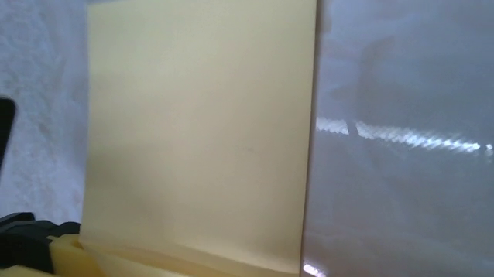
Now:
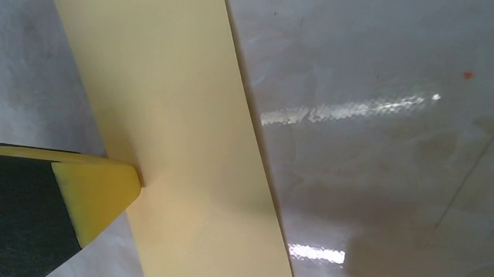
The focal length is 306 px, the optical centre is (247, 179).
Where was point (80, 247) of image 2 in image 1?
moved
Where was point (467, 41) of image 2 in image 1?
out of view
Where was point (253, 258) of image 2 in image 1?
out of view
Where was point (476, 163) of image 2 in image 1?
out of view
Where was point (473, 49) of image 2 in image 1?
out of view
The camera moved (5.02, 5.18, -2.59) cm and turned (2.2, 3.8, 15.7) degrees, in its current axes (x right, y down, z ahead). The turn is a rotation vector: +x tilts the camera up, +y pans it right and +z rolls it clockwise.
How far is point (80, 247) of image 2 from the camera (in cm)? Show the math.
In image 1: it moved, so can't triangulate
Estimated depth ~ 11.0 cm
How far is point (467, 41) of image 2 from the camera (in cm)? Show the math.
In image 1: out of view, so can't triangulate
Estimated depth ~ 6.8 cm
